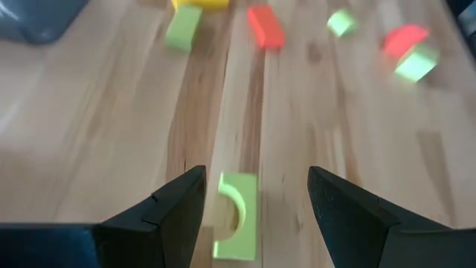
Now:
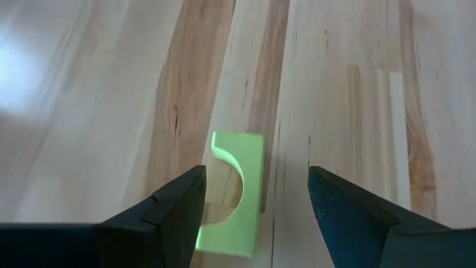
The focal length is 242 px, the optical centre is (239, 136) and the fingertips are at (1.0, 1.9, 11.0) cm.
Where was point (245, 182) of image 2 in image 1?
[245, 209]
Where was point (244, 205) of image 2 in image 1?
[246, 225]
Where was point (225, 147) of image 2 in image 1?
[230, 182]
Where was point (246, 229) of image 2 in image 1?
[249, 242]
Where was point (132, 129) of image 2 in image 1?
[149, 169]
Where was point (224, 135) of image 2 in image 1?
[228, 174]
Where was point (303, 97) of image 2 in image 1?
[277, 146]
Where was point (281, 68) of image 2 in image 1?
[261, 125]
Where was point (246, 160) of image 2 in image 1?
[245, 193]
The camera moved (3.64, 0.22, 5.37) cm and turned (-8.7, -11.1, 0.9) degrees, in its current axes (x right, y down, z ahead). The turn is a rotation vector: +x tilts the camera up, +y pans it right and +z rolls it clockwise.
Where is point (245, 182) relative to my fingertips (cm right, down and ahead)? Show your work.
Match in image 1: (245, 209)
Lens distortion: small
Corrected for the turn = (245, 209) rotated by (8.7, 11.1, -0.9) degrees = (293, 171)
Disparity in x = 293 − 245 = 48 px
Pixels from centre = 293 − 239 = 54 px
Depth = (focal length × move right − pixels from centre × move ahead) ÷ disparity = (242 × 3.64 − 54 × 5.37) ÷ 48 = (880.88 − 289.98) ÷ 48 = 590.9 ÷ 48 = 12.3 cm
Right of the camera = (x − centre x) × depth ÷ focal length = (245 − 239) × 12.3 ÷ 242 = 0.3 cm
Down from the camera = (y − centre y) × depth ÷ focal length = (182 − 136) × 12.3 ÷ 242 = 2.3 cm
From the fingertips = (right, down, depth) − fingertips = (0.3, 2.3, 12.3) − (1.0, 1.9, 11.0) = (-0.7, 0.4, 1.3) cm
Between the fingers? maybe
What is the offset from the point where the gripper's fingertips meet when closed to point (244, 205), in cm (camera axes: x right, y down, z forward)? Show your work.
Match in image 1: (246, 225)
Lens distortion: small
Corrected for the turn = (246, 225) rotated by (8.7, 11.1, -0.9) degrees = (294, 186)
Disparity in x = 294 − 244 = 50 px
Pixels from centre = 294 − 239 = 55 px
Depth = (focal length × move right − pixels from centre × move ahead) ÷ disparity = (242 × 3.64 − 55 × 5.37) ÷ 50 = (880.88 − 295.35) ÷ 50 = 585.53 ÷ 50 = 11.7 cm
Right of the camera = (x − centre x) × depth ÷ focal length = (244 − 239) × 11.7 ÷ 242 = 0.2 cm
Down from the camera = (y − centre y) × depth ÷ focal length = (205 − 136) × 11.7 ÷ 242 = 3.3 cm
From the fingertips = (right, down, depth) − fingertips = (0.2, 3.3, 11.7) − (1.0, 1.9, 11.0) = (-0.8, 1.4, 0.7) cm
Between the fingers? maybe
